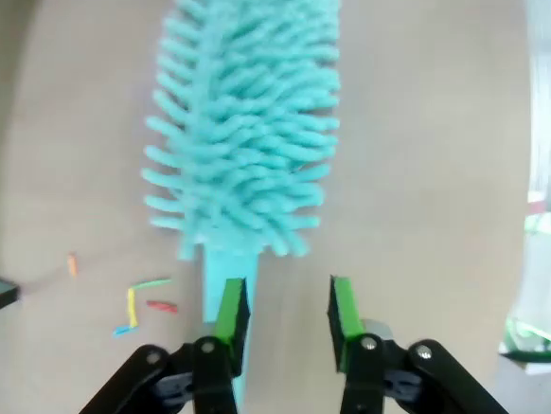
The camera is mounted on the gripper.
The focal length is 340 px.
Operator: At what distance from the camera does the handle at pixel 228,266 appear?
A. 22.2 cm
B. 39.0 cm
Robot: A.
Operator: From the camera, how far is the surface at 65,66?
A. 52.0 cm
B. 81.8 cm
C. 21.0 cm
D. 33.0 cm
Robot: C.
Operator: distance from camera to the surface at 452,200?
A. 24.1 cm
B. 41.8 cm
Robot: A.
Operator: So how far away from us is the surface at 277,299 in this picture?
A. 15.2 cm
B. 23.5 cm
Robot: B.
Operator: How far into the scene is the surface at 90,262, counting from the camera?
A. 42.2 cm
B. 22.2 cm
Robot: B.
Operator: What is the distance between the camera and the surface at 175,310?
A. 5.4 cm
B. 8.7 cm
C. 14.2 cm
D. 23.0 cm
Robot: D.
